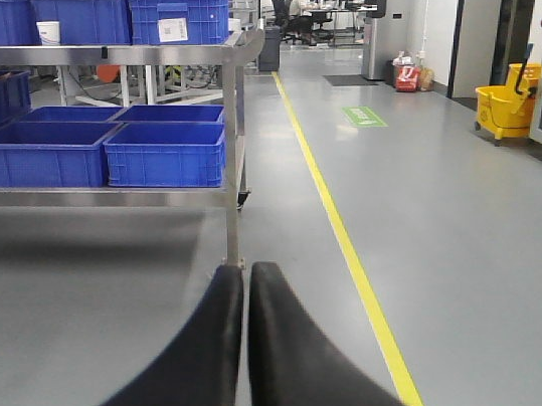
* **the point at x=169, y=288 depth estimate:** 1.85 m
* **the point at x=363, y=156 depth estimate:** 3.31 m
* **the point at x=101, y=386 depth estimate:** 1.40 m
* **the point at x=169, y=241 depth estimate:** 2.18 m
* **the point at x=468, y=139 depth estimate:** 3.69 m
* **the point at x=409, y=403 depth estimate:** 1.37 m
